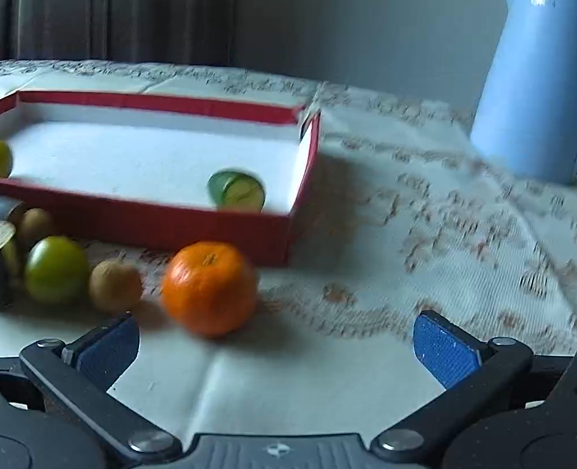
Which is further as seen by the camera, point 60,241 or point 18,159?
point 18,159

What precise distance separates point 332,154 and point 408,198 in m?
0.091

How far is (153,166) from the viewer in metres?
0.322

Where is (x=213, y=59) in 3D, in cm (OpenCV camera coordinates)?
(-24.4, -57.2, 130.2)

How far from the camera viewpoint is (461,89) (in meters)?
1.008

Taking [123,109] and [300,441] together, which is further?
[123,109]

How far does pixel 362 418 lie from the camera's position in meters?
0.162

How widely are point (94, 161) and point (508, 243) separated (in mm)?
330

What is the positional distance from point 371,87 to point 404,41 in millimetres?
166

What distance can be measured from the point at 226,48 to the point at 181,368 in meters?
1.333

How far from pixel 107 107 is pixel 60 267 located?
10.01 inches

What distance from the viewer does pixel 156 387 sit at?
161 millimetres

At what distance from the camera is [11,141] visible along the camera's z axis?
13.19 inches

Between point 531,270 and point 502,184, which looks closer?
point 531,270

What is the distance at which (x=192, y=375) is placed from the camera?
17.0 cm

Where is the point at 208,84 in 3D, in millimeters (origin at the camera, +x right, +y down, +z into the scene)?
(-108, -201, 541)

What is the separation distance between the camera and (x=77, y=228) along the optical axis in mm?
231

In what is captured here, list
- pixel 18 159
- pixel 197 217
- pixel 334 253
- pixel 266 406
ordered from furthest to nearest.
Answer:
pixel 18 159, pixel 334 253, pixel 197 217, pixel 266 406

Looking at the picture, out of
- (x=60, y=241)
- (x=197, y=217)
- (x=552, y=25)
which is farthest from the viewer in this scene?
(x=552, y=25)

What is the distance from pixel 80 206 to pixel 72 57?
836 millimetres

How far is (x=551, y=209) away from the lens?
1.170 feet

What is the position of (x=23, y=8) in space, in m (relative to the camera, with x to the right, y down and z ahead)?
(-0.548, -0.462, 0.666)

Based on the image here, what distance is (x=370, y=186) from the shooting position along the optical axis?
1.128ft
